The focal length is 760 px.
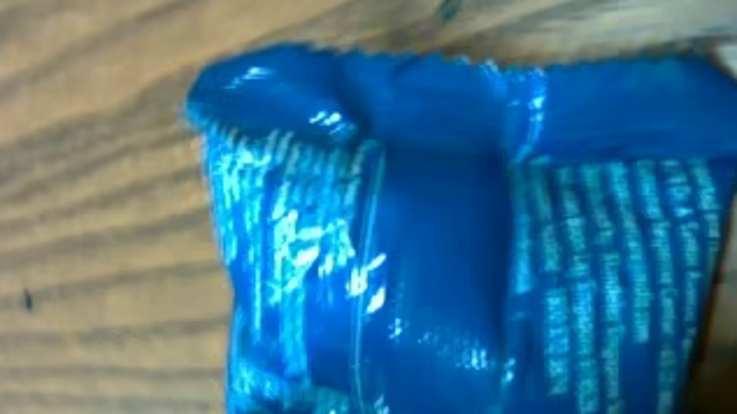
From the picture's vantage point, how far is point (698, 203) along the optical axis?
8.1 centimetres

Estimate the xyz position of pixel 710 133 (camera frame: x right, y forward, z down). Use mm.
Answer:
(40, 83, -8)

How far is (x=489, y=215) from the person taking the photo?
8.1 centimetres

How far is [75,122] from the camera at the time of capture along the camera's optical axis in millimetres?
155

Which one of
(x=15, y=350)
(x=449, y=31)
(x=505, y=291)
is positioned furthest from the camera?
(x=15, y=350)

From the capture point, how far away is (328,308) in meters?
0.088

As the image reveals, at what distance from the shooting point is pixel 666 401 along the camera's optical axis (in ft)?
0.264

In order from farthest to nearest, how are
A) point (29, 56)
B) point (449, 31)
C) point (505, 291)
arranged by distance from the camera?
point (29, 56), point (449, 31), point (505, 291)

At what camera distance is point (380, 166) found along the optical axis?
0.086 m

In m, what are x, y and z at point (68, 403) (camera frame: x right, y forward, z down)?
(-0.065, 0.176, 0.043)

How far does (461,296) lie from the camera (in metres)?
0.080

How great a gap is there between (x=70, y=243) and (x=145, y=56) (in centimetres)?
4.6

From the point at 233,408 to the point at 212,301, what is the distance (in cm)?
4.6

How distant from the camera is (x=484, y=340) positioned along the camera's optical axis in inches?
3.13

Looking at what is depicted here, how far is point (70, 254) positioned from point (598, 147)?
119 mm

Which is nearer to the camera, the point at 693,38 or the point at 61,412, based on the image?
the point at 693,38

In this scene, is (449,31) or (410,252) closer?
(410,252)

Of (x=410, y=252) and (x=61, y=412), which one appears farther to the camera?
(x=61, y=412)

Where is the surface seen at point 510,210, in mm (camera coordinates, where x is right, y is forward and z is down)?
(16, 82, 0)

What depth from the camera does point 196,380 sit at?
0.492 feet

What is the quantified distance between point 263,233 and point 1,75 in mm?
101

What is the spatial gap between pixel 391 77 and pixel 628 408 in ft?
0.158

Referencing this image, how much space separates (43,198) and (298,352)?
0.097 metres
